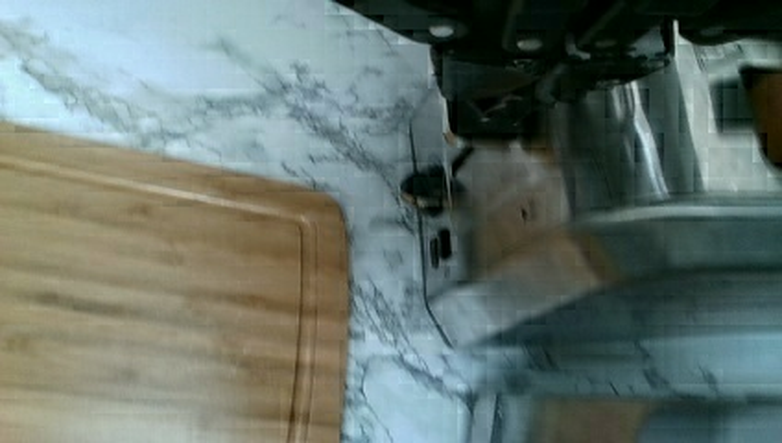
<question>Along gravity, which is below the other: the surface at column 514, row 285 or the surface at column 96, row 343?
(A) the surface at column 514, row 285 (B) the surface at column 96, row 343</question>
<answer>(B) the surface at column 96, row 343</answer>
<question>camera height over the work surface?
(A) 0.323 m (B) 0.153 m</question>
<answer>(A) 0.323 m</answer>
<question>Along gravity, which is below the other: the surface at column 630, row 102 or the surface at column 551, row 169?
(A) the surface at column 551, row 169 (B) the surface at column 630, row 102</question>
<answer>(A) the surface at column 551, row 169</answer>
